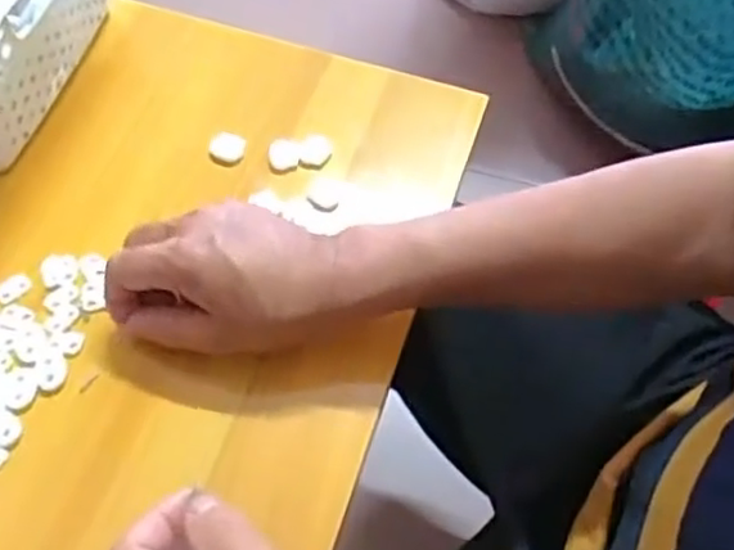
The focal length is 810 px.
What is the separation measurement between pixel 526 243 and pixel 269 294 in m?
0.140

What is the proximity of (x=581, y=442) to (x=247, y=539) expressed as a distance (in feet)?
0.925

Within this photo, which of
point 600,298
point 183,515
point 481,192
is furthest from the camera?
point 481,192

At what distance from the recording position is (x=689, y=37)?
865mm

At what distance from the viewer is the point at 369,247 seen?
446 millimetres

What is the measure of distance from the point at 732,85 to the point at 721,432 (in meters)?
0.613

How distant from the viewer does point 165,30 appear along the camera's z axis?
60.7cm

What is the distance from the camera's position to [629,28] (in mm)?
951

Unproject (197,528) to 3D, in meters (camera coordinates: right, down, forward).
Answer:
(-0.073, 0.109, 0.376)

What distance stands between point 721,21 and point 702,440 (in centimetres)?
58.5

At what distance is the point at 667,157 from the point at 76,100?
0.423 m

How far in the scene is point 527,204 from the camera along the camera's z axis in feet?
1.393

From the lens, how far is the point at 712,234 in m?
0.389

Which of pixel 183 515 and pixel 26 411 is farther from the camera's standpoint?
pixel 26 411

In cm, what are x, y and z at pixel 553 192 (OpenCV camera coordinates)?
(10.0, -4.5, 42.1)

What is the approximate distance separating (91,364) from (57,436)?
41 mm

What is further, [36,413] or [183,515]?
[36,413]

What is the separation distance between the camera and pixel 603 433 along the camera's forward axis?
56.0 cm

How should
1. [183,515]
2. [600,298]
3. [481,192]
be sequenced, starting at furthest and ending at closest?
[481,192] > [600,298] > [183,515]

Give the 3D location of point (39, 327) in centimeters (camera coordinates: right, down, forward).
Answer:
(-18.7, 2.7, 48.8)

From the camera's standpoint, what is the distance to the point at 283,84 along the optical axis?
1.978 feet

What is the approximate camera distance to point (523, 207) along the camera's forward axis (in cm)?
42.5
